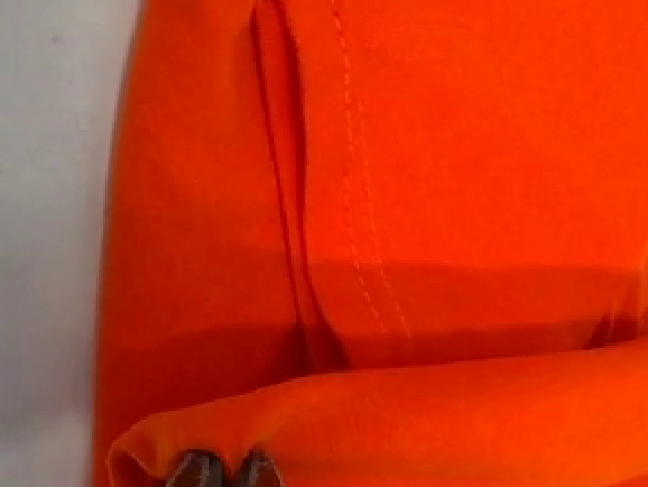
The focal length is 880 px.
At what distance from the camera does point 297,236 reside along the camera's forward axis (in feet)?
0.636

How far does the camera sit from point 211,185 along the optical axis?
7.07 inches

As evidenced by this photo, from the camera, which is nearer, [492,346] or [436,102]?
[436,102]

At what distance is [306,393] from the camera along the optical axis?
0.587 feet

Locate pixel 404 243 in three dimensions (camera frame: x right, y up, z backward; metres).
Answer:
(0.019, -0.001, -0.211)

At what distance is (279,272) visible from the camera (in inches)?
7.66

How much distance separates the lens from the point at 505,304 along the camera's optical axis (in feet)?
0.777

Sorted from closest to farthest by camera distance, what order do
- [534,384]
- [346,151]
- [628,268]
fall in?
[346,151] < [534,384] < [628,268]

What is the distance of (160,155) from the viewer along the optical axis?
0.173m

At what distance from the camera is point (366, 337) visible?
0.209 meters

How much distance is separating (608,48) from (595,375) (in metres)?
0.083

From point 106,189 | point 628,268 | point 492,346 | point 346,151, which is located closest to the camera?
point 106,189

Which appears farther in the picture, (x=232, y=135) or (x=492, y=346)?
(x=492, y=346)

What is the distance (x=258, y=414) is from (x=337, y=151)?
59 millimetres

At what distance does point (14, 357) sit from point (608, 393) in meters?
0.150

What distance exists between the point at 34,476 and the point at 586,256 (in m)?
0.158

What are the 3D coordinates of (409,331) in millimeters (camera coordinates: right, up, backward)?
(21, -22, -218)

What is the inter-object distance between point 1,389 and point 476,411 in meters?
0.105

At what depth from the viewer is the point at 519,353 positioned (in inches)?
9.67

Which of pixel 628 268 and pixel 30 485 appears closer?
pixel 30 485

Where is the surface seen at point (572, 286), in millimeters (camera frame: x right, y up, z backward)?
(69, -12, -249)

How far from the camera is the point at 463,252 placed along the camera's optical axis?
0.223m

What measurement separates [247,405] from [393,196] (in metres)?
0.062
